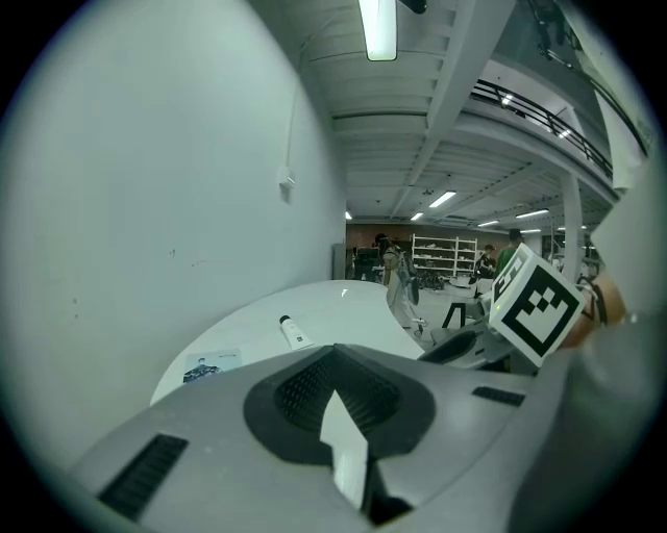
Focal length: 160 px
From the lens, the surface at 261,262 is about 0.631 m away.
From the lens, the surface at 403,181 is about 3.052 m away.
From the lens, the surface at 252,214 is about 0.559 m away.
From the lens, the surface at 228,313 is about 0.468 m away.
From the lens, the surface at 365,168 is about 2.682 m away.
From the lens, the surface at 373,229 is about 4.666 m away.
